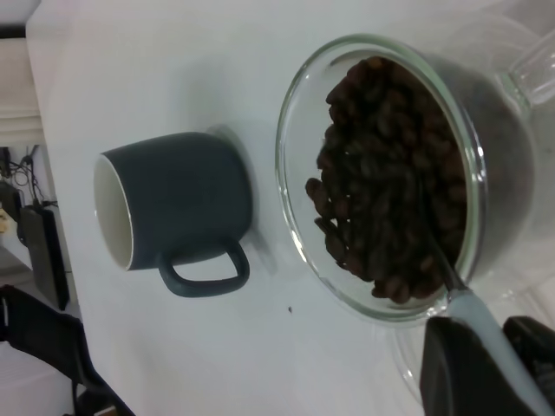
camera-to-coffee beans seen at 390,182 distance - 15.8 centimeters.
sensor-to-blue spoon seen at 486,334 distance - 11.7 centimeters.
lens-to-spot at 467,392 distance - 9.2 centimeters.
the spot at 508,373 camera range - 11.2 centimeters.
